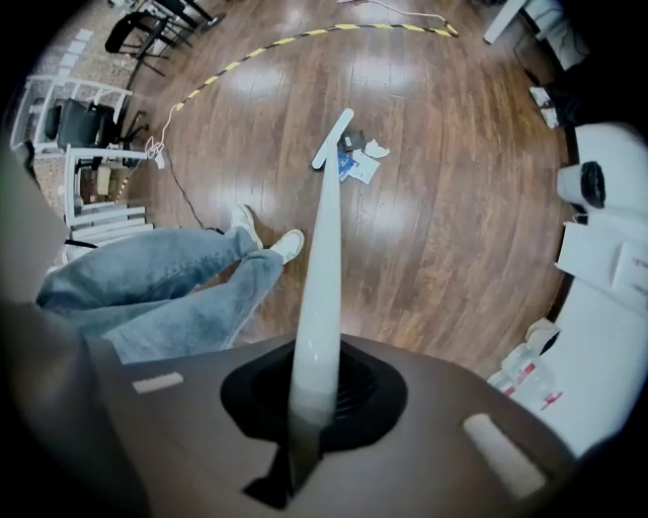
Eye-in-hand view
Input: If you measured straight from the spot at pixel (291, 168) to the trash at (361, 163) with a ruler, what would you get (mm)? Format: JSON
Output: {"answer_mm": 293}
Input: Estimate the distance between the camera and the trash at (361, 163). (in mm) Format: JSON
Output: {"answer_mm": 531}
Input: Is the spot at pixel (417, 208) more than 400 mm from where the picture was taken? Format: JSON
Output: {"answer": true}
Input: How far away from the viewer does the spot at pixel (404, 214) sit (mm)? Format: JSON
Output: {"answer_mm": 547}
